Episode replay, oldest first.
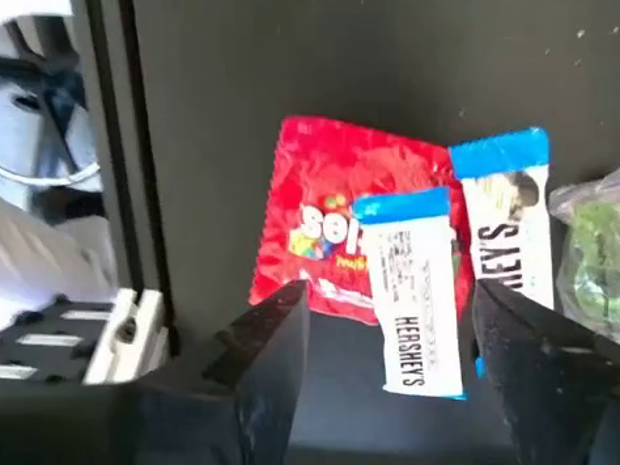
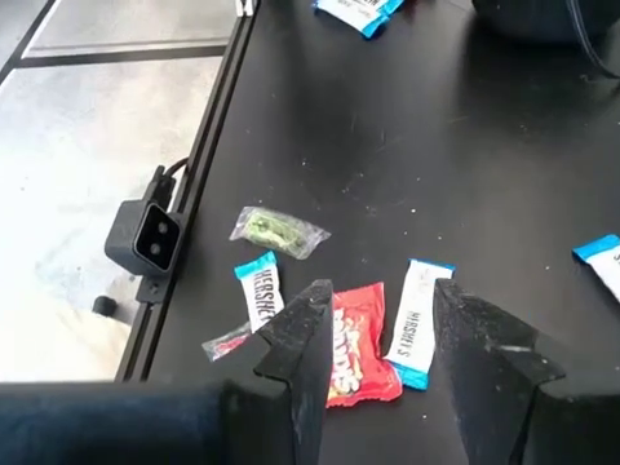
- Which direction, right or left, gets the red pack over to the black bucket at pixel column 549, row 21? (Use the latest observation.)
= right
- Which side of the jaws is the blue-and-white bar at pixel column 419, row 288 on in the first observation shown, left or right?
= right
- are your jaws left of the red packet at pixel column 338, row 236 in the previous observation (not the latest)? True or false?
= false
